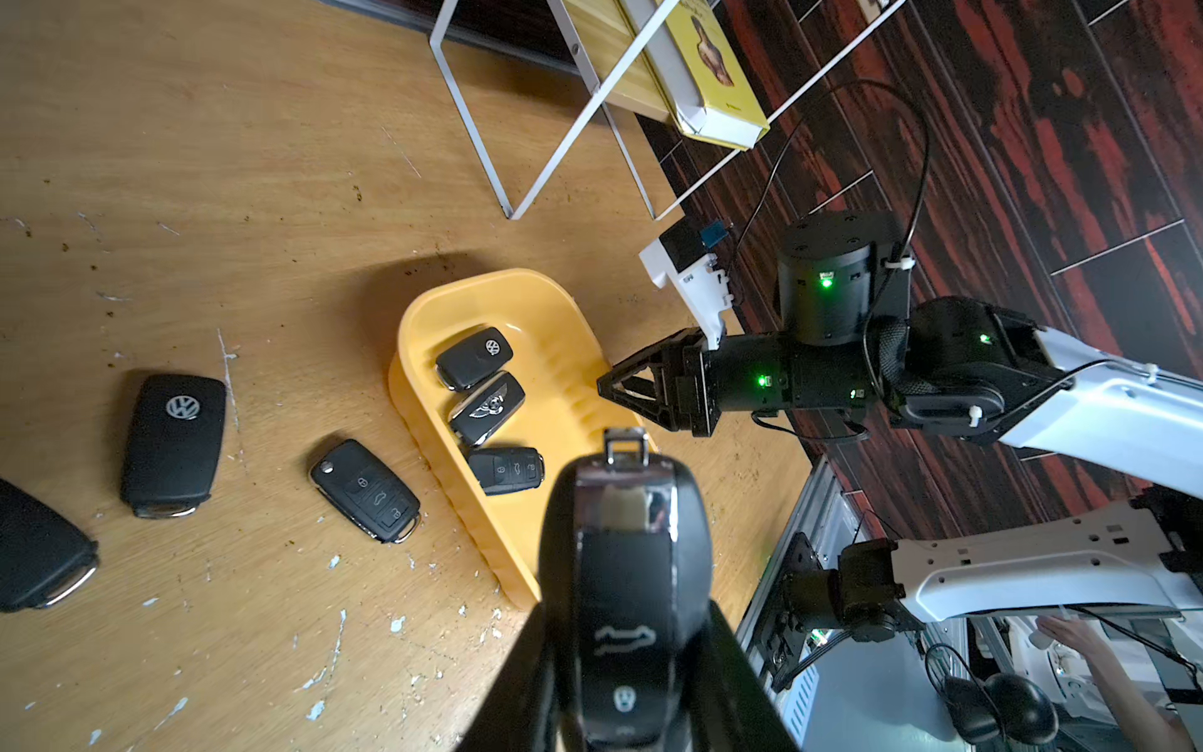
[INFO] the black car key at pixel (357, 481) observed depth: 260 millimeters
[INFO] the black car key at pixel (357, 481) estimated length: 69 millimeters
